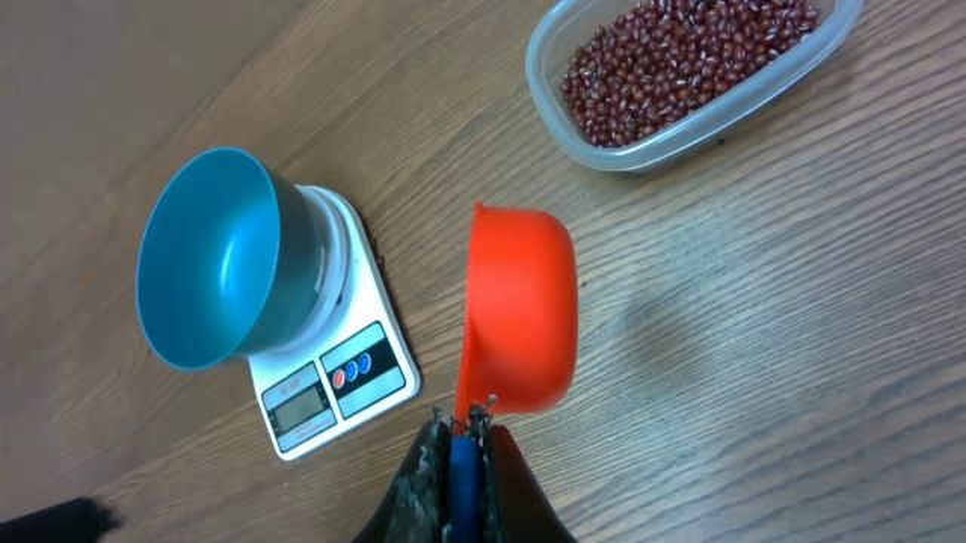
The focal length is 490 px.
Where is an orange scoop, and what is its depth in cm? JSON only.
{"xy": [518, 361], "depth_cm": 12.1}
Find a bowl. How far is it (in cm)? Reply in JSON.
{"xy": [568, 23], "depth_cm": 29.5}
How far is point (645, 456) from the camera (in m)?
0.294
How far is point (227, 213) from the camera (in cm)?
42.1
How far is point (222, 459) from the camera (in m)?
0.461
